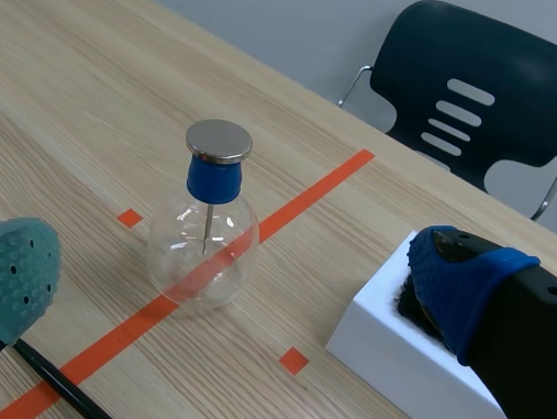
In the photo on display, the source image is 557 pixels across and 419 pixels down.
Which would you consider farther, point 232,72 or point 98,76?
point 232,72

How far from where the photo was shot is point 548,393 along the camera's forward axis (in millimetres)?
76

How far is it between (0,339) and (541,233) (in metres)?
0.630

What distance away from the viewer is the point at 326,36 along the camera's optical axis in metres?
1.145

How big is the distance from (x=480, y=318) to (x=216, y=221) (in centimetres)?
25.5

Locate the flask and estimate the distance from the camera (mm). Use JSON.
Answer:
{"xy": [203, 252], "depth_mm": 332}

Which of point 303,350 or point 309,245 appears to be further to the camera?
point 309,245

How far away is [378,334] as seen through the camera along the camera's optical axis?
1.072 ft

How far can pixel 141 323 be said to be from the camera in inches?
14.27

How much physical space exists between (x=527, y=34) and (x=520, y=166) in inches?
17.77

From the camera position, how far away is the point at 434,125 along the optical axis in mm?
1104

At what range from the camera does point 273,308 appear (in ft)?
1.318

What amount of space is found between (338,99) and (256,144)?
752 millimetres

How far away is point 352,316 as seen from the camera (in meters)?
0.336

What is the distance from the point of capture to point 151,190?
0.478 m

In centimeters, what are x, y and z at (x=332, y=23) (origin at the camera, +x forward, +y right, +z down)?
(112.0, 13.8, -47.6)

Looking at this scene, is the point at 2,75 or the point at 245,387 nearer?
the point at 245,387

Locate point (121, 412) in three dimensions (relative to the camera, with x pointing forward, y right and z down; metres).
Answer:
(0.309, -0.116, 0.151)
